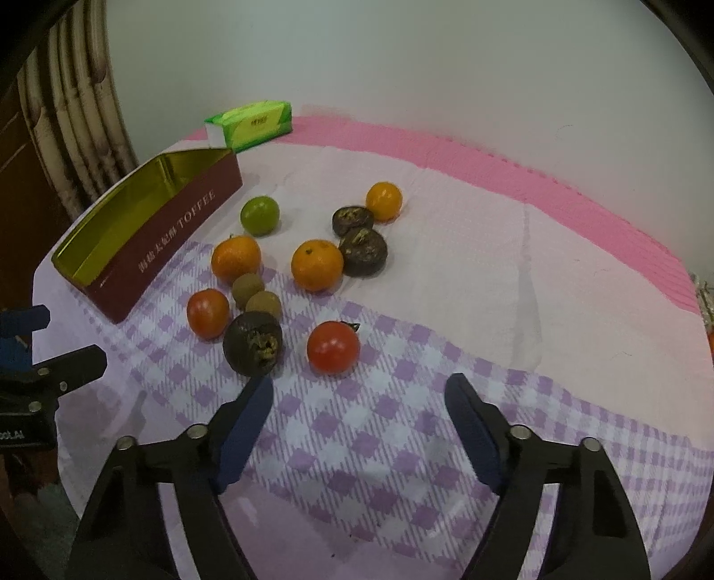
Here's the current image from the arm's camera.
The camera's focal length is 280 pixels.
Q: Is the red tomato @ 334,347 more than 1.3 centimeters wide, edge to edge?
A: yes
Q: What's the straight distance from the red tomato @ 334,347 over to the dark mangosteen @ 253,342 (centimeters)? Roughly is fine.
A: 5 centimeters
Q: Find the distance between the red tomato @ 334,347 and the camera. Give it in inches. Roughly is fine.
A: 6 inches
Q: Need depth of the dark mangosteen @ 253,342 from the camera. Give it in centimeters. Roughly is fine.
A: 14 centimeters
